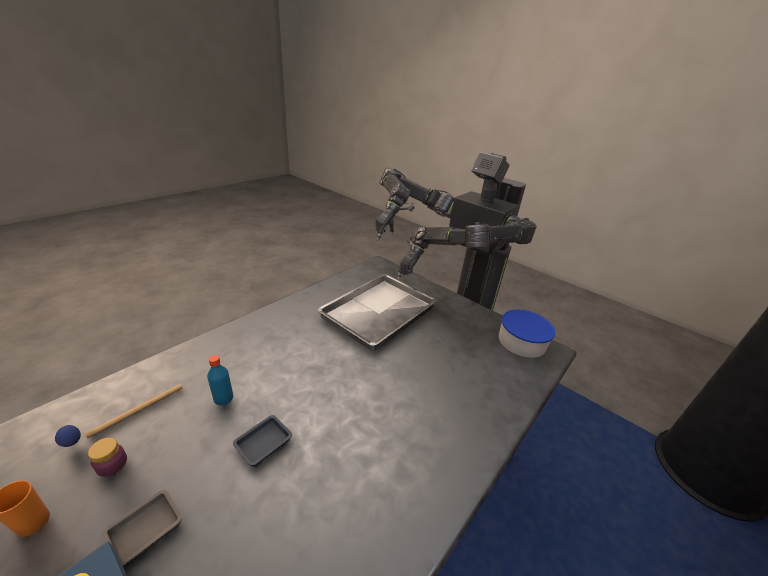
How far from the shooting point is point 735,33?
2.21 metres

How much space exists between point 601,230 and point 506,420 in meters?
2.63

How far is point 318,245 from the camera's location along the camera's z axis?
370.3 cm

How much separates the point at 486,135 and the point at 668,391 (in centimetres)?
257.4

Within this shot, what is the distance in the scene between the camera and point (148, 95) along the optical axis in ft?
13.15

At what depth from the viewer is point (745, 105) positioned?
90.13 inches

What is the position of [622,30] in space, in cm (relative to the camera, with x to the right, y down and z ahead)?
(169.9, -183.5, 254.6)

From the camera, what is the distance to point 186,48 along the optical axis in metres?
4.09

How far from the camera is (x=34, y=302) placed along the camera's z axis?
2.58 meters

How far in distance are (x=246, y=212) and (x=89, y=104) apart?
179.8cm

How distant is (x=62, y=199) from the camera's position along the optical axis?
12.523ft

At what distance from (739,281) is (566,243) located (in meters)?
1.21

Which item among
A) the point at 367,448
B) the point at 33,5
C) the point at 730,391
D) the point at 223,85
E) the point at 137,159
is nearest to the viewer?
the point at 367,448

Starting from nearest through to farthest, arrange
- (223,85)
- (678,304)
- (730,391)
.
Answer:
(730,391) → (678,304) → (223,85)

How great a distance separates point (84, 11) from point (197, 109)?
123.9cm

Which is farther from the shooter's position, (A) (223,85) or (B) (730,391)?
(A) (223,85)

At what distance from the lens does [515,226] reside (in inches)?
58.63

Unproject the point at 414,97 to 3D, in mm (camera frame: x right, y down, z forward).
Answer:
(326, -2034, 3816)

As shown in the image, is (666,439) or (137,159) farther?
(137,159)

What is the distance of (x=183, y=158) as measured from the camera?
453.7cm

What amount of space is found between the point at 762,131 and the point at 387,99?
3172mm

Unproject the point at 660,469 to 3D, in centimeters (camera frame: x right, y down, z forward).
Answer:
(141.2, 92.7, 182.5)

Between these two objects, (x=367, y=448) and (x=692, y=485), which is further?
(x=692, y=485)
